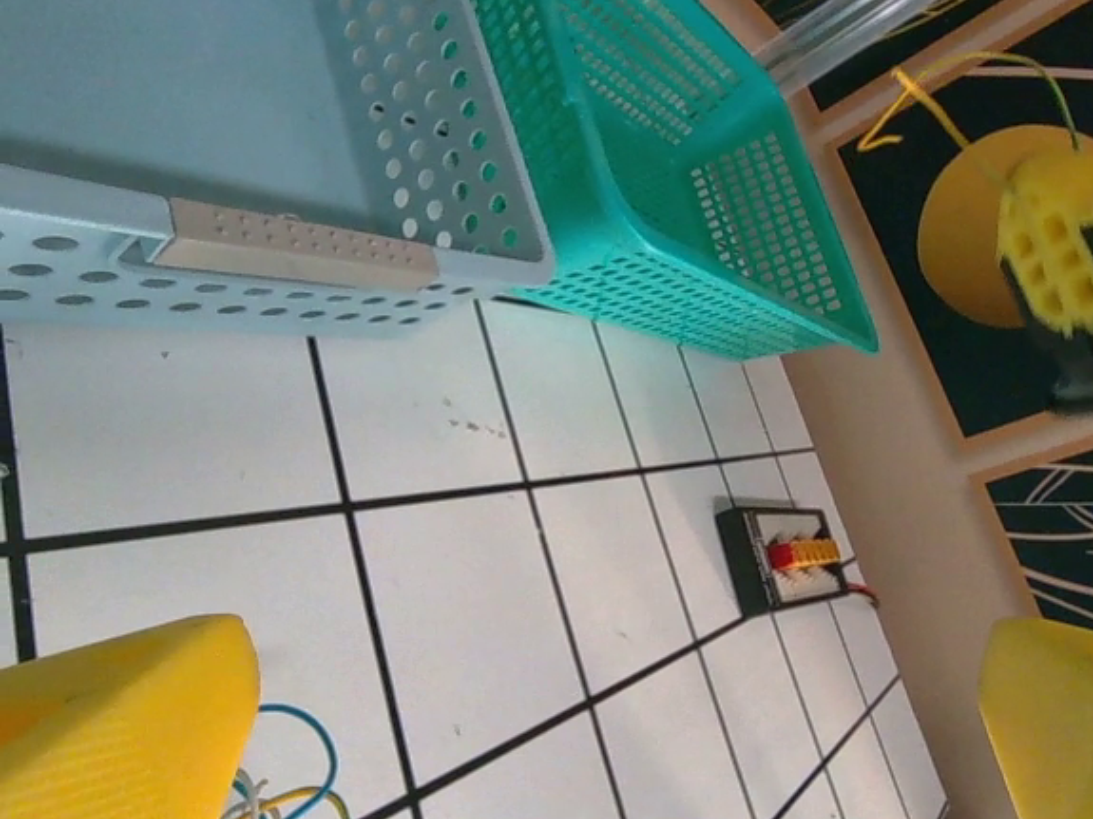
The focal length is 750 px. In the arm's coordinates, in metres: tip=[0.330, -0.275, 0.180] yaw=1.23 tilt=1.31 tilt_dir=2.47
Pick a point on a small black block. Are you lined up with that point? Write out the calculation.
Small black block: pixel (801, 565)
Spot straight below the gripper: (56, 813)
Error right in the picture: about 0.364 m
Error up in the picture: about 0.191 m
Picture right, in the arm's axes = (cos(yaw), sin(yaw)) = (cos(1.23), sin(1.23)) = (0.334, 0.942)
Picture up, in the arm's axes = (-sin(yaw), cos(yaw)) = (-0.942, 0.334)
Move = error right * picture right + error up * picture up = 0.364 * (0.334, 0.942) + 0.191 * (-0.942, 0.334) = (-0.058, 0.407) m
Goal = tip + move = (0.330, -0.275) + (-0.058, 0.407) = (0.272, 0.132) m
Distance to move = sqrt((-0.058)^2 + 0.407^2) = 0.411 m
Lined up (within 0.02 m)? 0.411 >= 0.02, so no
